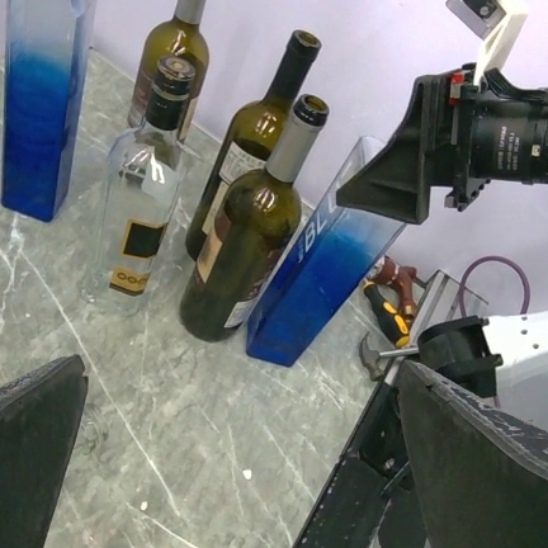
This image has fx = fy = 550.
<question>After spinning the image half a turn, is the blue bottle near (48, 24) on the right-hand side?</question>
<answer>Yes.</answer>
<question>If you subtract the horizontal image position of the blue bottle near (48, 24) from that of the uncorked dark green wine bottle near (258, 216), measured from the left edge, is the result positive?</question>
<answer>Yes.</answer>
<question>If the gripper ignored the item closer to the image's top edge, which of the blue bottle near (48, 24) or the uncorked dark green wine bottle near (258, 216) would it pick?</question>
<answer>The uncorked dark green wine bottle.</answer>
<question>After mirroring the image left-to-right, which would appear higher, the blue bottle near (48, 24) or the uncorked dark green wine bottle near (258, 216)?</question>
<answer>The blue bottle.</answer>
